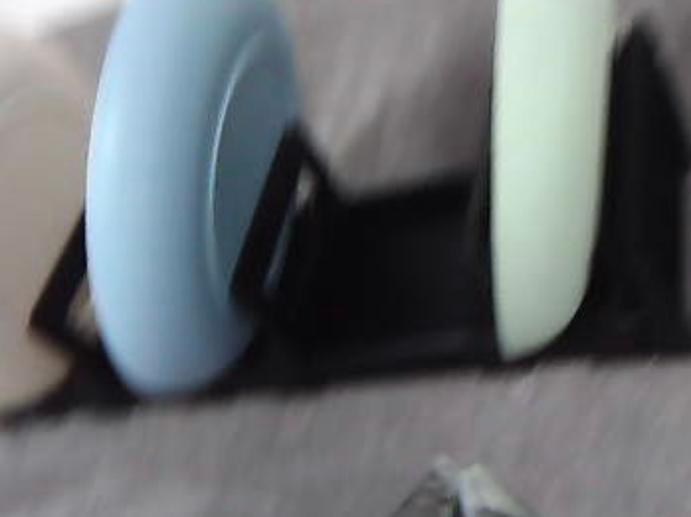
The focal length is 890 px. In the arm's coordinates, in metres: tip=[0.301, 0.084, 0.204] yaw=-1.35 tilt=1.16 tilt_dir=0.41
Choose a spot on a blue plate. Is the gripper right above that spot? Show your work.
Blue plate: at (198, 92)
Going straight down, the gripper lands: below the picture
Error right in the picture: about -0.109 m
Error up in the picture: about 0.202 m
Picture right, in the arm's axes = (cos(yaw), sin(yaw)) = (cos(-1.35), sin(-1.35)) = (0.219, -0.976)
Picture up, in the arm's axes = (-sin(yaw), cos(yaw)) = (0.976, 0.219)
Move = error right * picture right + error up * picture up = -0.109 * (0.219, -0.976) + 0.202 * (0.976, 0.219) = (0.173, 0.151) m
Goal = tip + move = (0.301, 0.084) + (0.173, 0.151) = (0.474, 0.235) m
Distance to move = sqrt(0.173^2 + 0.151^2) = 0.230 m
Lined up (within 0.02 m)? 0.230 >= 0.02, so no
